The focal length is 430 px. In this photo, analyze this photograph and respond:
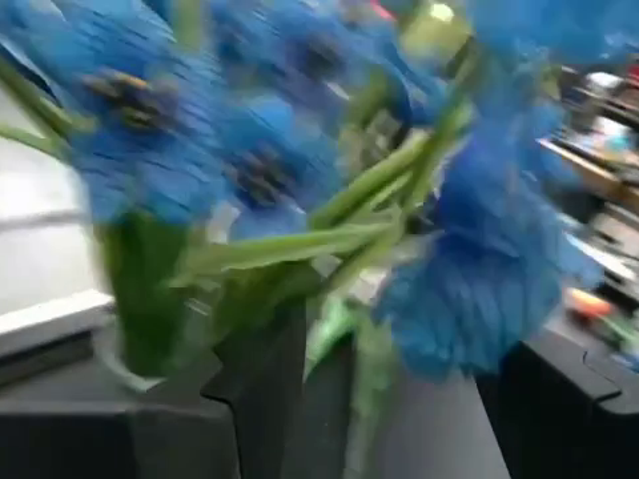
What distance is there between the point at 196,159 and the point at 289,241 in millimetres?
24

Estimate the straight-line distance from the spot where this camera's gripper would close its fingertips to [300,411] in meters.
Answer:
0.232

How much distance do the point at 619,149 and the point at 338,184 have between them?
207.2 centimetres

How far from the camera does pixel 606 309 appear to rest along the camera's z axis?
57.2cm

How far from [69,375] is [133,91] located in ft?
0.883

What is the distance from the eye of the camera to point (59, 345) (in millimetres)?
302

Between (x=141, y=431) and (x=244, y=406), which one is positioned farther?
(x=244, y=406)

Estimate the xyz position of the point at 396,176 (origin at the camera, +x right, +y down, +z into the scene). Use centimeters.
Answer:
(1.5, -1.3, 8.5)

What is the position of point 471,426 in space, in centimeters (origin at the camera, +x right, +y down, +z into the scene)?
(12.7, 15.5, 34.6)

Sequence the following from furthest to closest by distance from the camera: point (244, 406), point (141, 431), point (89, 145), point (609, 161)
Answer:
1. point (609, 161)
2. point (89, 145)
3. point (244, 406)
4. point (141, 431)

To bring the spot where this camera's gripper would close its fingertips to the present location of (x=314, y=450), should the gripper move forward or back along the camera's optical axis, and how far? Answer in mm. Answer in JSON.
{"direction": "forward", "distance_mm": 184}

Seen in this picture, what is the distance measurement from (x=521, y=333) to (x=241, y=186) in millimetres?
60

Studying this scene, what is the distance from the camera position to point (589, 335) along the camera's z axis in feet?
1.718

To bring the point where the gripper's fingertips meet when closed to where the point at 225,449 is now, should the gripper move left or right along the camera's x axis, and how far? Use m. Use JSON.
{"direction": "left", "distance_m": 0.030}

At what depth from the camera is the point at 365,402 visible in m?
0.335

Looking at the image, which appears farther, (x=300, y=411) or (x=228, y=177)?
(x=300, y=411)

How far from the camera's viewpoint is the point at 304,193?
90mm

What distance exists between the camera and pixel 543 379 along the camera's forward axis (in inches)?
2.65

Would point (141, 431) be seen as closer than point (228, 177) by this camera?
Yes

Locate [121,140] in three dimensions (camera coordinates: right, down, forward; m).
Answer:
(-0.036, -0.018, 0.083)

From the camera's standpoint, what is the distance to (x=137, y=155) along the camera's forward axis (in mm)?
83

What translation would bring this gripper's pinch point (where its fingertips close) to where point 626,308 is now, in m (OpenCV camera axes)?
(0.434, 0.081, 0.490)

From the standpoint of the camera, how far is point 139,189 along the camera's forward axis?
8.3 centimetres

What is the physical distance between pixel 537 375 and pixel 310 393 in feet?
0.912

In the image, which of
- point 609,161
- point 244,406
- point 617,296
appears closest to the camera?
point 244,406

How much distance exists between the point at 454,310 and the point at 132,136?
0.221 feet

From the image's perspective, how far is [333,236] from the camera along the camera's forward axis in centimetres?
8.8
